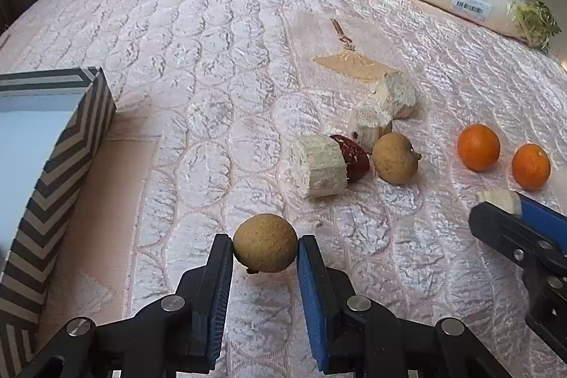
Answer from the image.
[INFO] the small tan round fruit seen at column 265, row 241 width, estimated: 0.024 m
